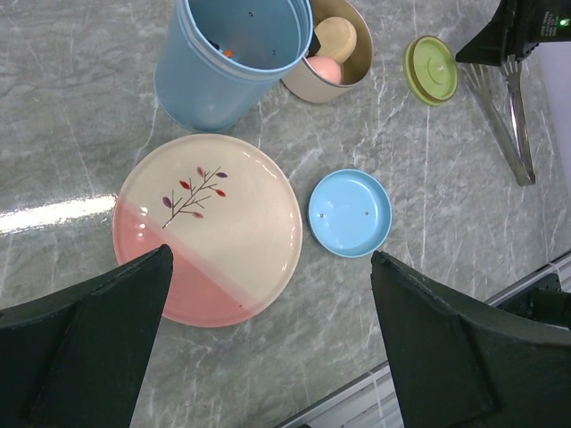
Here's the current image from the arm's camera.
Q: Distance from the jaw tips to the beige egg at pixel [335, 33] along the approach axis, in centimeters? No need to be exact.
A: about 37 centimeters
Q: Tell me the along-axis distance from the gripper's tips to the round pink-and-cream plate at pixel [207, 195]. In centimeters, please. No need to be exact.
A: about 18 centimeters
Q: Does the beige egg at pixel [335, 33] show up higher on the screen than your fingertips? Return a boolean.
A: true
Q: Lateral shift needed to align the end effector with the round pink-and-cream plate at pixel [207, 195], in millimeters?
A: left: 81 millimeters
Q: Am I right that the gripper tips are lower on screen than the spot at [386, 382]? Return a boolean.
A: false
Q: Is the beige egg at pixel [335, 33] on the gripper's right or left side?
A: right
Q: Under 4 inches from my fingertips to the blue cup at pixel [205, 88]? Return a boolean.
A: false
